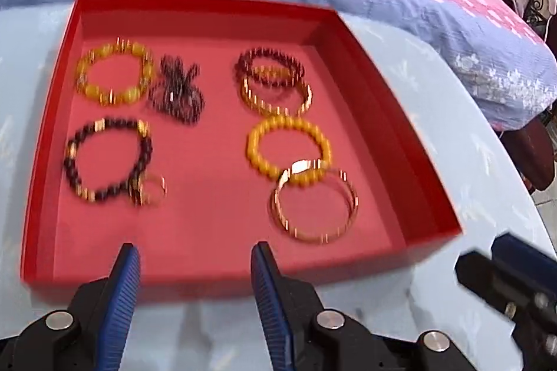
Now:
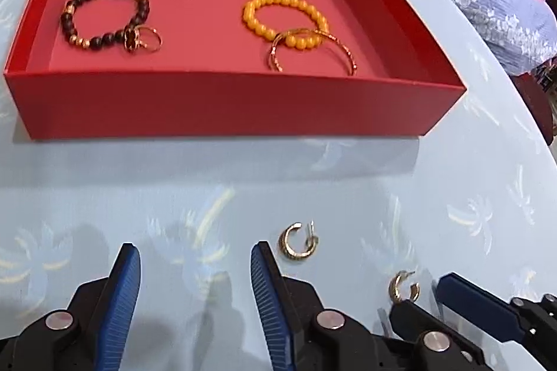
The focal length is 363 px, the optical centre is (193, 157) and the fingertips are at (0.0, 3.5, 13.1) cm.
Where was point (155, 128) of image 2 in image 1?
[165, 302]
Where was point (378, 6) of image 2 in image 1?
[380, 117]
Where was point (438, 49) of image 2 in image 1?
[434, 175]
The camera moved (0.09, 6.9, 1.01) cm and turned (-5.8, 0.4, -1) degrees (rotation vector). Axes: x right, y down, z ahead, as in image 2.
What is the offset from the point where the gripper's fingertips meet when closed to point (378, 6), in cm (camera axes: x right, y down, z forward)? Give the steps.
Match in image 1: (380, 117)
Lens distortion: too large to triangulate
Estimated depth: about 23.9 cm
Right of the camera: about 14.4 cm
Down from the camera: about -11.7 cm
Offset = (right, down, depth) - fingertips = (14.4, -11.7, 23.9) - (0.0, 3.5, 13.1) = (14.4, -15.2, 10.8) cm
Between the fingers? no
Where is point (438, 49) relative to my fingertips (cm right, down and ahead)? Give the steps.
Match in image 1: (434, 175)
Lens distortion: too large to triangulate
Estimated depth: about 18.4 cm
Right of the camera: about 15.4 cm
Down from the camera: about -6.8 cm
Offset = (right, down, depth) - fingertips = (15.4, -6.8, 18.4) - (0.0, 3.5, 13.1) = (15.4, -10.3, 5.3) cm
Between the fingers? no
